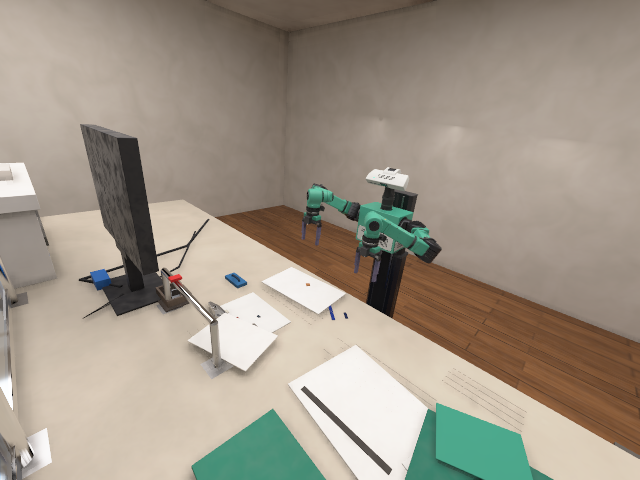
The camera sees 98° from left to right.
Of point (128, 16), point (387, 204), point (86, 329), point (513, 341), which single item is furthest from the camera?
point (128, 16)

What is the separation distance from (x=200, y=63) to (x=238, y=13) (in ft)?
3.014

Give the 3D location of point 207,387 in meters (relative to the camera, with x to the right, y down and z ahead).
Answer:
(-0.372, 0.488, 0.913)

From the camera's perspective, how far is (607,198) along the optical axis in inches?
94.72

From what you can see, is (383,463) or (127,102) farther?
(127,102)

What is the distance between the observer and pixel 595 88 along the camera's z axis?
2308mm

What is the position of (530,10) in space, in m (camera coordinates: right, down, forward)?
(1.884, -2.054, 2.470)

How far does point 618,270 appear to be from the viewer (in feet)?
8.072

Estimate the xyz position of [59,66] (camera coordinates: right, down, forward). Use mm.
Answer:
(-2637, -1757, 2793)

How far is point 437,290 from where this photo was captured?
3.019 meters

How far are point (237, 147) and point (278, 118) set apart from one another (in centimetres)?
95.2

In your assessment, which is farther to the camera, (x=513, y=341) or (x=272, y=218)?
(x=272, y=218)

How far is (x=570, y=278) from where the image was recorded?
2.704 metres

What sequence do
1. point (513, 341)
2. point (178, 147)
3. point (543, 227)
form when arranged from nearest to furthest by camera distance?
1. point (513, 341)
2. point (543, 227)
3. point (178, 147)

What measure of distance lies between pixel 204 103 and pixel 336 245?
8.964ft

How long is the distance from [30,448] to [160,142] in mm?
3739

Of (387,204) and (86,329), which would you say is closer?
(86,329)

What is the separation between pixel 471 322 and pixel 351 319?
1.813m

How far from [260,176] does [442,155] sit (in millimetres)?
3034

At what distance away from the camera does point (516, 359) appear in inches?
85.22

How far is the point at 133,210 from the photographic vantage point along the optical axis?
96.3 centimetres

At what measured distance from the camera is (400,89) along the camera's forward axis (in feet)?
11.233

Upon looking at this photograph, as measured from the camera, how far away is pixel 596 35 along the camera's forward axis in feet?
7.346
